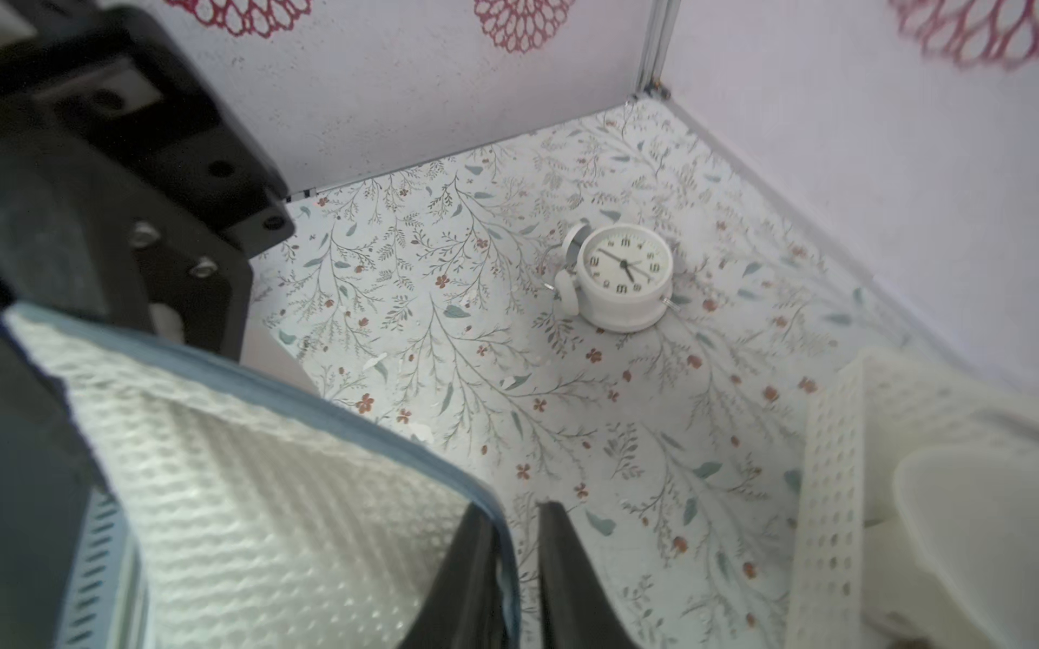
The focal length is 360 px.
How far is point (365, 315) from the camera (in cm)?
44.5
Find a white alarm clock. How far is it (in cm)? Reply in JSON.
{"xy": [618, 258], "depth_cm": 41.4}
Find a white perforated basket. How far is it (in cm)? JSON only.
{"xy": [896, 404], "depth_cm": 31.6}
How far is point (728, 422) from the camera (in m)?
0.355
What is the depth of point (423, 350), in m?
0.416
